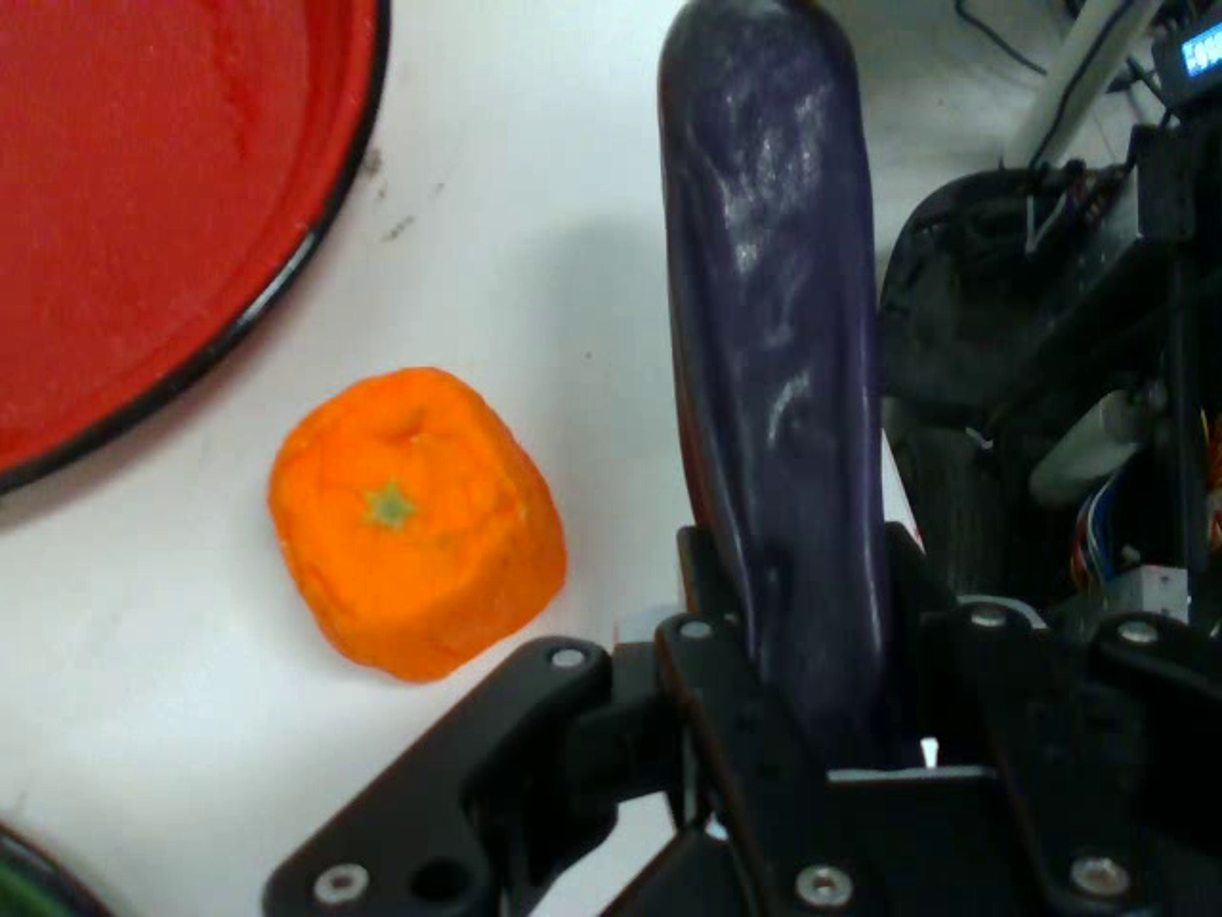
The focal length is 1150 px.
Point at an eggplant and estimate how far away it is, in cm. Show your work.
Position in the image: (776, 362)
Edge pixels: (676, 385), (874, 374)
Apparent size = √((874 - 676)² + (385 - 374)²) = 198 px
True size ≈ 3.0 cm
Distance from the camera = focal length × true size / apparent size = 1150 × 3.0 / 198 = 17.4 cm
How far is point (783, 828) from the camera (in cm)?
9.9
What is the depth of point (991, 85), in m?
1.004
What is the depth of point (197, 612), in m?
0.273
